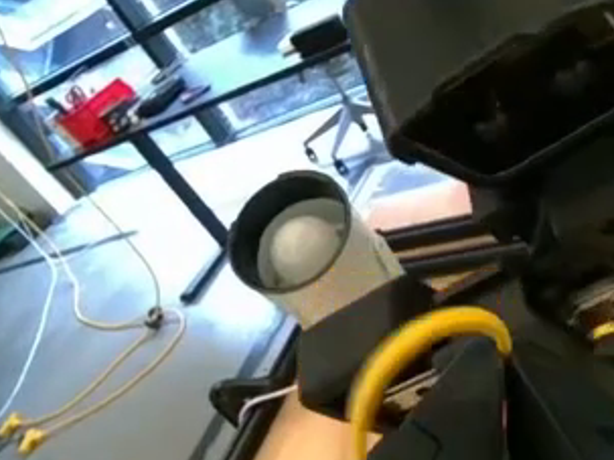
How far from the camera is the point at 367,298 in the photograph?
0.177 metres

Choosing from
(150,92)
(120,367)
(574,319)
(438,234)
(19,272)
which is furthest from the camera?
(19,272)

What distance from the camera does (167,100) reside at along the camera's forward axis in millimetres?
2524

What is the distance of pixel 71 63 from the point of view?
4.413m

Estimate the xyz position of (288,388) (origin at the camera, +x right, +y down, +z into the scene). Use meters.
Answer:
(-0.015, 0.150, 0.632)

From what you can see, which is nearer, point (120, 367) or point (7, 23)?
point (120, 367)

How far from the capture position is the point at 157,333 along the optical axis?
3.044m

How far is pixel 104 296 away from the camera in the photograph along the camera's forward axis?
3.697m

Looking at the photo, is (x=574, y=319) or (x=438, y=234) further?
(x=438, y=234)

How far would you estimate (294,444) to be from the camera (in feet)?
1.972

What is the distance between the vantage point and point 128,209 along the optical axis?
4.530 m

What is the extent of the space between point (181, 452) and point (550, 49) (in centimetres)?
229.9

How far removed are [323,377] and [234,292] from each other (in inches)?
109.29

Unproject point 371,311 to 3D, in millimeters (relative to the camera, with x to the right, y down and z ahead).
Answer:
(17, 21, 173)

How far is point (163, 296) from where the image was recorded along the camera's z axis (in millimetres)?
3274

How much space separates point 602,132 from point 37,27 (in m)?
4.661

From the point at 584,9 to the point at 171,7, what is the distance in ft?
13.334

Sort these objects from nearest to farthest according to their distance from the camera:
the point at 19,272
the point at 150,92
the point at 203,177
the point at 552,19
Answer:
1. the point at 552,19
2. the point at 150,92
3. the point at 203,177
4. the point at 19,272

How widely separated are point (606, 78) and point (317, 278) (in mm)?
410

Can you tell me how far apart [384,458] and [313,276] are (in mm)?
463

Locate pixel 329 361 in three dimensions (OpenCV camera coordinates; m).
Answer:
(0.006, 0.035, 0.174)

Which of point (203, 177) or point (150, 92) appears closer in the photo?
point (150, 92)

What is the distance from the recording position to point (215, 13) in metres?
3.837
